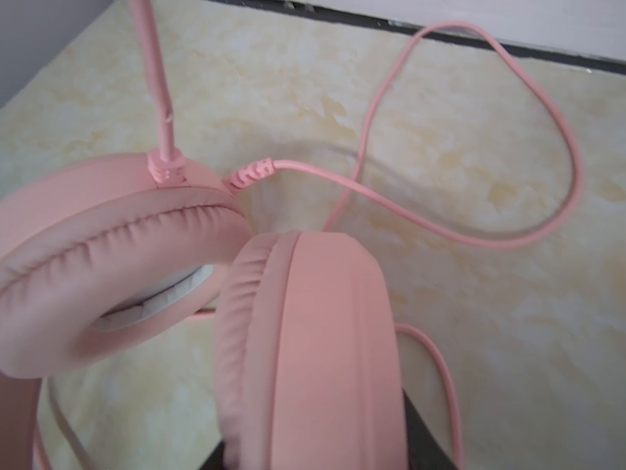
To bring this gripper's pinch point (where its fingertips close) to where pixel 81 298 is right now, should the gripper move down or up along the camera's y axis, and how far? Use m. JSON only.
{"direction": "up", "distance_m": 0.028}

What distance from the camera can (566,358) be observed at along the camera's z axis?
12.6 cm

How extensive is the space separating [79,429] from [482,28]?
0.399 meters

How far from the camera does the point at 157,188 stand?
9.2 cm

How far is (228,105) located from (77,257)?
0.609 ft

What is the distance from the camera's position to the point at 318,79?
0.222 meters

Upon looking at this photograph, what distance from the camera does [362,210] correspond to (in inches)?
6.81

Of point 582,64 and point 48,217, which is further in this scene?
point 582,64

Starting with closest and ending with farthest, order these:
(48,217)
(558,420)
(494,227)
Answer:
(48,217) → (558,420) → (494,227)

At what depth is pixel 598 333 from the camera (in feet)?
0.416

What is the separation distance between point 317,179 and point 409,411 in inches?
5.70

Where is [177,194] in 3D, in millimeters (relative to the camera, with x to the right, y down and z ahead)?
(-48, -14, 95)

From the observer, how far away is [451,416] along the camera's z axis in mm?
128

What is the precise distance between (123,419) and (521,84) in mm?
330

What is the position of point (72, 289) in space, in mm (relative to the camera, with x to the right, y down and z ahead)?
(-72, 15, 84)

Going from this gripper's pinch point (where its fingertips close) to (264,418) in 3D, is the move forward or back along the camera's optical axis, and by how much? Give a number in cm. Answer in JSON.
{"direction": "back", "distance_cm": 4.4}

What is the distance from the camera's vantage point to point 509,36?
0.215 metres

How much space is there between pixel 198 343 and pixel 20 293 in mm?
96

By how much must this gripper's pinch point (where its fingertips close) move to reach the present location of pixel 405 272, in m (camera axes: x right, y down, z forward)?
(0.052, -0.025, 0.058)

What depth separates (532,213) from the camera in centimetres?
15.2

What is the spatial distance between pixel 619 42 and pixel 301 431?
0.323 meters

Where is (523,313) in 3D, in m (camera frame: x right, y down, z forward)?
(0.112, 0.038, 0.136)

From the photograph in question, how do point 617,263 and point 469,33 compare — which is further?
point 469,33

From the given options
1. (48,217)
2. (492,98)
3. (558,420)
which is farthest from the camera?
(492,98)

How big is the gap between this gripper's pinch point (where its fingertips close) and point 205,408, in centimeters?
9.2

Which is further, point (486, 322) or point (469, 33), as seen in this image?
point (469, 33)

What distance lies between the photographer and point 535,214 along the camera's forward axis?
151 mm
